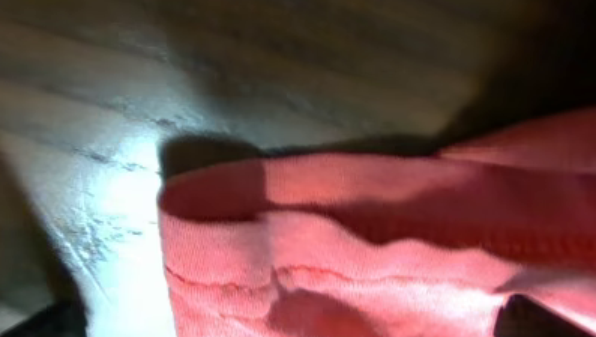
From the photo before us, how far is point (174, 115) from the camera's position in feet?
0.251

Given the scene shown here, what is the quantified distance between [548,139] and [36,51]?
8.5cm

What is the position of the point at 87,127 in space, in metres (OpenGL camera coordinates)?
(-0.032, 0.006, -0.074)

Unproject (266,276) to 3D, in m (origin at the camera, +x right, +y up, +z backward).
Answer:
(-0.006, -0.020, -0.090)

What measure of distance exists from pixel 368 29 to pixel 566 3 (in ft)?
0.117

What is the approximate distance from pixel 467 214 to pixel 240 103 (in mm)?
46

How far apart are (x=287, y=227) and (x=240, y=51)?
0.032 meters

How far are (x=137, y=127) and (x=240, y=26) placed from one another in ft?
0.075

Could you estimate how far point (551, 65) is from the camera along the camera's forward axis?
0.291ft

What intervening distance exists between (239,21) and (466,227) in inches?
2.14

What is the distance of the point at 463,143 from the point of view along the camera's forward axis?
0.093m

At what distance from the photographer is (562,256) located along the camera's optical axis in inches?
3.56

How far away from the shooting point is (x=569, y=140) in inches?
3.38

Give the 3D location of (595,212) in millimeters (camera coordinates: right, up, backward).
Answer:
(55, -8, -91)

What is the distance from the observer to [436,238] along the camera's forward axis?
8.9 cm

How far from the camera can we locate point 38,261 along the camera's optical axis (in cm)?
8.6

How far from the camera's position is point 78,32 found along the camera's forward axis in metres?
0.066

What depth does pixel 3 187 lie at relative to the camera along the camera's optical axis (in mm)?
77
